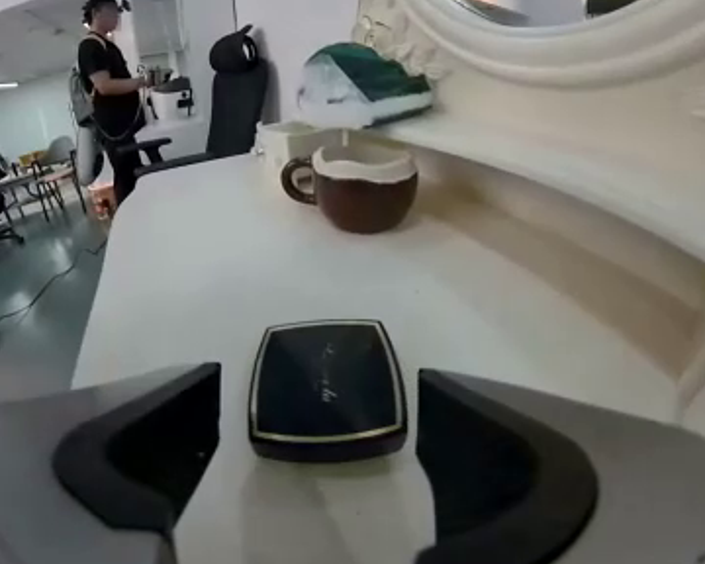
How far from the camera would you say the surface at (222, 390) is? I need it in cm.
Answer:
14.3 centimeters
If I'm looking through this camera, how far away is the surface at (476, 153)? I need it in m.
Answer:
0.187 meters
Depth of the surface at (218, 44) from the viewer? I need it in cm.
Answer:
84.0 centimeters
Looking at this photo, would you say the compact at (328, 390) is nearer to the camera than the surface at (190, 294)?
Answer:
yes
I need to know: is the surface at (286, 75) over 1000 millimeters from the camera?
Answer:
no
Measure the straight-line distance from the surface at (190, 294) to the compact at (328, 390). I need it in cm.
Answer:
13.8 centimeters
